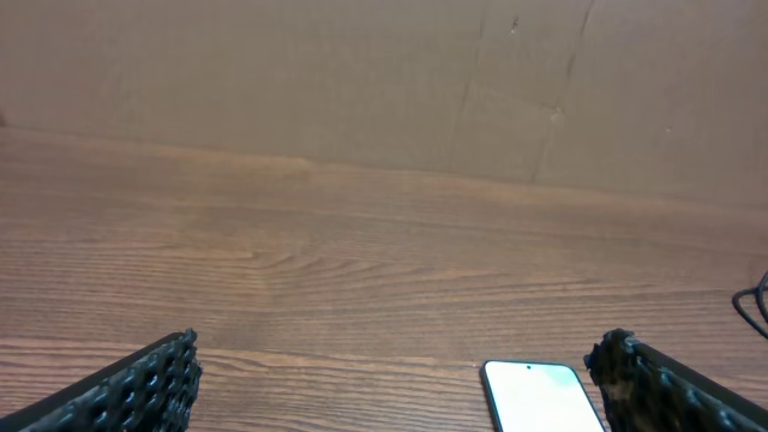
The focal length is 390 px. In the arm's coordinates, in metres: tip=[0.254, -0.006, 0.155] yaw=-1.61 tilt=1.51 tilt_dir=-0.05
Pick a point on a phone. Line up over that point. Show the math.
Phone: at (537, 396)
Spot straight below the gripper: below the image
Gap right in the image ~ 0.137 m
Gap up in the image ~ 0.113 m
Image right, in the arm's axes = (cos(yaw), sin(yaw)) = (cos(-1.61), sin(-1.61)) = (-0.039, -0.999)
Image up, in the arm's axes = (-sin(yaw), cos(yaw)) = (0.999, -0.039)
Move = gap right * image right + gap up * image up = 0.137 * (-0.039, -0.999) + 0.113 * (0.999, -0.039) = (0.108, -0.141) m
Goal = tip + move = (0.254, -0.006) + (0.108, -0.141) = (0.362, -0.147) m
Length of the move = sqrt(0.108**2 + (-0.141)**2) = 0.178 m
Lined up already (within 0.02 m)? 0.178 >= 0.02, so no
